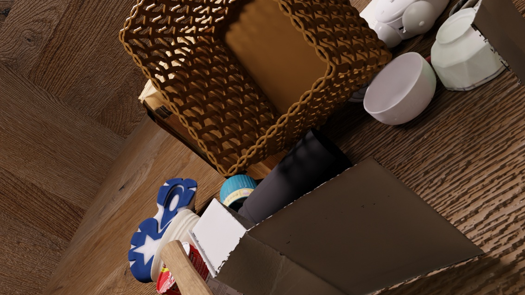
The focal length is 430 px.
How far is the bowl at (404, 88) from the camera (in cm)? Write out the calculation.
Edges: (428, 62), (373, 117)
Actual size across the view: about 10.9 cm
Apparent size = sqrt((428 - 373)^2 + (117 - 62)^2) = 78 px
Depth = focal length * actual size / apparent size = 430 * 10.9 / 78 = 60.1 cm
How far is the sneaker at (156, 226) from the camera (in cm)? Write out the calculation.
Edges: (190, 178), (136, 279)
Actual size across the view: about 25.9 cm
Apparent size = sqrt((190 - 136)^2 + (279 - 178)^2) = 115 px
Depth = focal length * actual size / apparent size = 430 * 25.9 / 115 = 96.8 cm
